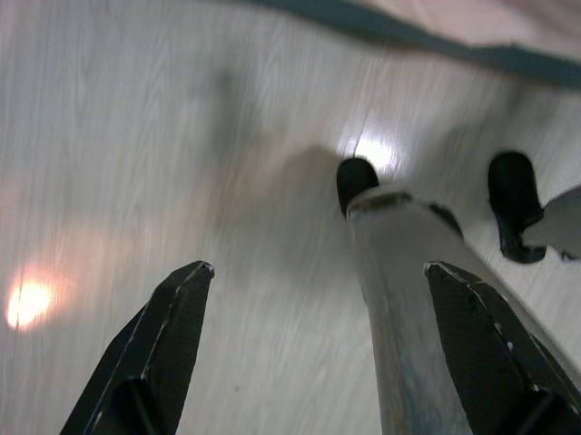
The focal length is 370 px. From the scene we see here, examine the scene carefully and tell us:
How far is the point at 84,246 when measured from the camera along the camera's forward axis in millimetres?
673

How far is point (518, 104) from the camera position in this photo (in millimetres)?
578

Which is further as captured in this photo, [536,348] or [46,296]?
[46,296]

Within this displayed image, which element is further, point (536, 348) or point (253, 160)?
point (253, 160)

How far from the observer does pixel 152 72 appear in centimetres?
60.3

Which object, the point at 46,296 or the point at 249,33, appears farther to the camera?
the point at 46,296

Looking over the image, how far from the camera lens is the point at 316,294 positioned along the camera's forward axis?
659 millimetres

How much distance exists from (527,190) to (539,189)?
0.204ft

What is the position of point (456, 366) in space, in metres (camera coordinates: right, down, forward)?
(0.041, 0.038, 0.092)

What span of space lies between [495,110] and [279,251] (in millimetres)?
418

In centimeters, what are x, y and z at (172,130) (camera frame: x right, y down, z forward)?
(-20.5, -14.4, 61.9)

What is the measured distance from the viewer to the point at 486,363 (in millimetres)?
78

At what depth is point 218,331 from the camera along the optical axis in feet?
2.25

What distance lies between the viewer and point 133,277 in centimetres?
67.5

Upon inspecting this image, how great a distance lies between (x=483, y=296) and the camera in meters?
0.09

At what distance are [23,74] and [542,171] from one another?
0.88 m

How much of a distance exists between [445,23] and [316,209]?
34.7cm

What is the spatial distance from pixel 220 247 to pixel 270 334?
7.37 inches

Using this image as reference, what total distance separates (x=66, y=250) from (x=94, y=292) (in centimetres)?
9.2

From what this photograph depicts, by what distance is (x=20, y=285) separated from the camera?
69.8 centimetres

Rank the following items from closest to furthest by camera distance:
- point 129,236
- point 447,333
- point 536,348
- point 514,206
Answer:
point 536,348 < point 447,333 < point 514,206 < point 129,236

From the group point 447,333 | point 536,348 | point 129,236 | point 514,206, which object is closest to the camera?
point 536,348

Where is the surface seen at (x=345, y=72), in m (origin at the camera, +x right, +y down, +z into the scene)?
(0.081, -0.229, 0.584)
